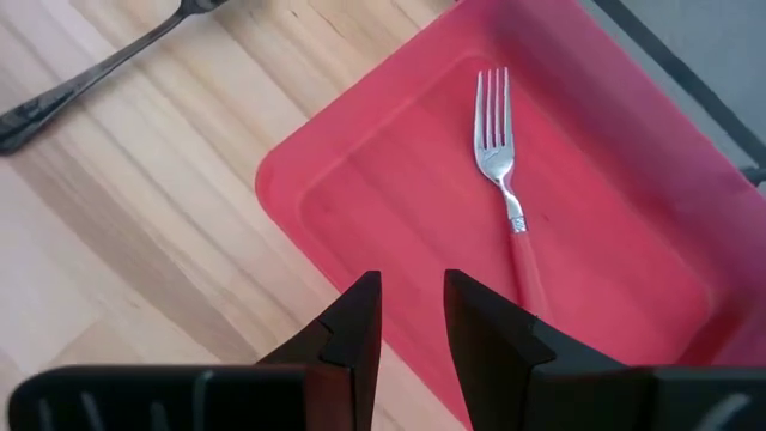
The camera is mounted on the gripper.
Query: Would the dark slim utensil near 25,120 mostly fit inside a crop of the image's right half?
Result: no
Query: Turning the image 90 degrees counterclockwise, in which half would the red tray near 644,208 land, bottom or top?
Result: top
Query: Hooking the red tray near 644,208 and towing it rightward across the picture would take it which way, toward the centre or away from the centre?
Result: away from the centre
